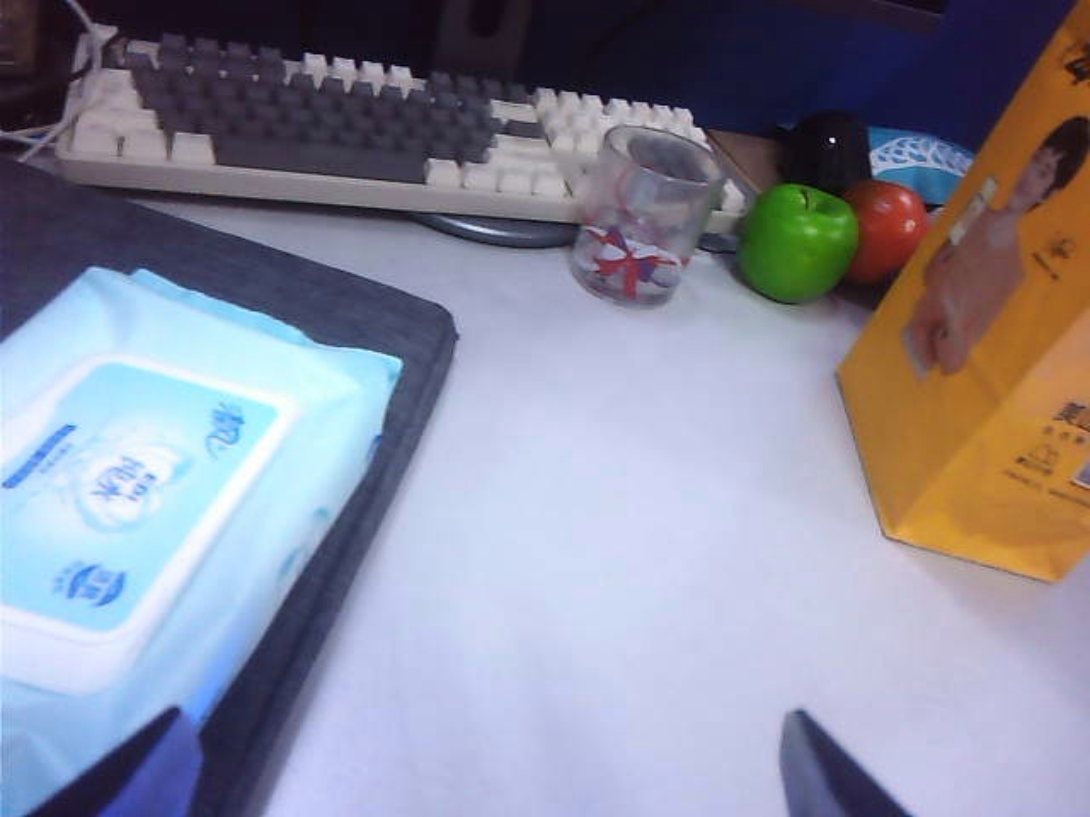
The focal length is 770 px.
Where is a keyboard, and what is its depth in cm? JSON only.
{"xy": [201, 114], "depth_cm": 45.1}
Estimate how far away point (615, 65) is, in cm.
64.8
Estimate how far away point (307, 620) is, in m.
0.252
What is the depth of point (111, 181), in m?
0.421
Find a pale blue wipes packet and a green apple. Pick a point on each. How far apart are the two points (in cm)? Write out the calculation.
Pale blue wipes packet: pixel (191, 443), depth ≈ 23.2 cm
Green apple: pixel (801, 230), depth ≈ 52.3 cm
Offset across the image ≈ 30.3 cm
Depth offset = 52.3 - 23.2 = 29.1 cm
Total distance = √(offset across the image² + depth offset²) = √(30.3² + 29.1²) = 42.0 cm
